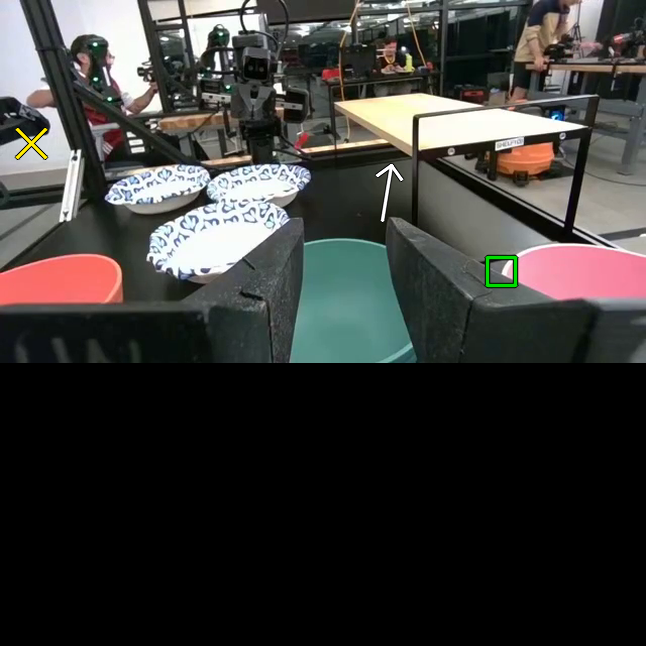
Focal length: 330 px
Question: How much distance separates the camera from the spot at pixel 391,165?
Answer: 74.3 cm

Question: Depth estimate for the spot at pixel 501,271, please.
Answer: 36.2 cm

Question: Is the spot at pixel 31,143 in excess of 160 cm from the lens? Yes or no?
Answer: Yes

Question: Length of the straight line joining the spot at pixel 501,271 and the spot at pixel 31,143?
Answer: 438.2 cm

